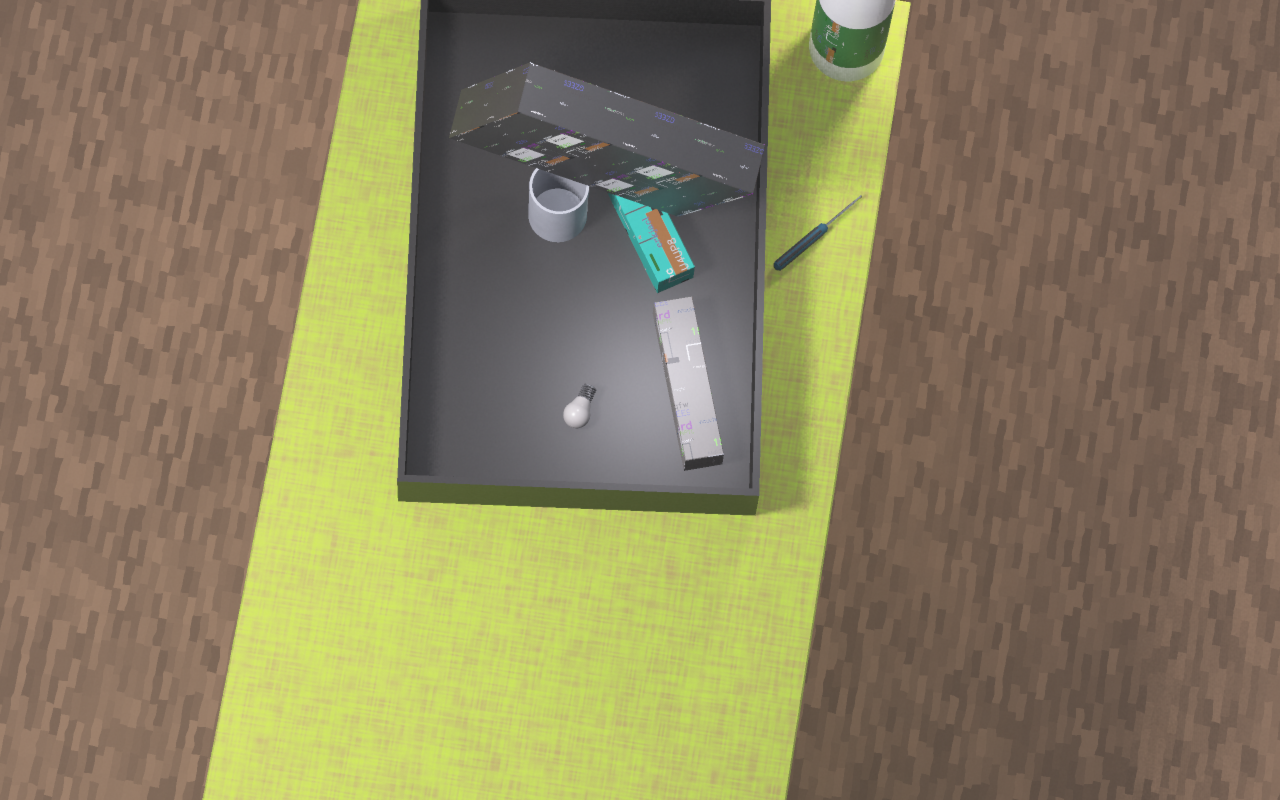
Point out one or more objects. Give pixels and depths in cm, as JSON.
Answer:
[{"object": "mug", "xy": [556, 206], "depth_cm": 550.6}, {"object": "screwdriver", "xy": [807, 241], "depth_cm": 549.7}]

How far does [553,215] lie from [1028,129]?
3.447ft

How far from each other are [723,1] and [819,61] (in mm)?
133

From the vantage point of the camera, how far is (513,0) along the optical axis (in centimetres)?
554.1

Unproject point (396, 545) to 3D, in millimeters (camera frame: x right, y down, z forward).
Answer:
(-271, 162, 5379)

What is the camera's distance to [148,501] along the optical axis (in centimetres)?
606.4

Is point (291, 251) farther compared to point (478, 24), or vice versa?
point (291, 251)

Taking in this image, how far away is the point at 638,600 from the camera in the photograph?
5.369 meters

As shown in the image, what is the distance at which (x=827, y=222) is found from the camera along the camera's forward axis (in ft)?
18.081

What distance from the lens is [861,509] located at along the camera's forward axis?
609.4 cm

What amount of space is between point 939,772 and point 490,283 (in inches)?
37.52

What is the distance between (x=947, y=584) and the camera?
19.905 ft

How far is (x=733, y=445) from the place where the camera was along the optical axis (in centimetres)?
542.7

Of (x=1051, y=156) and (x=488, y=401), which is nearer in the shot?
(x=488, y=401)

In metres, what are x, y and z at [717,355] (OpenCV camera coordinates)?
(0.088, -0.050, 5.460)

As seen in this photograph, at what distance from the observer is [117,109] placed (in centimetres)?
622.9

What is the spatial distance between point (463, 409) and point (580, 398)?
133 millimetres
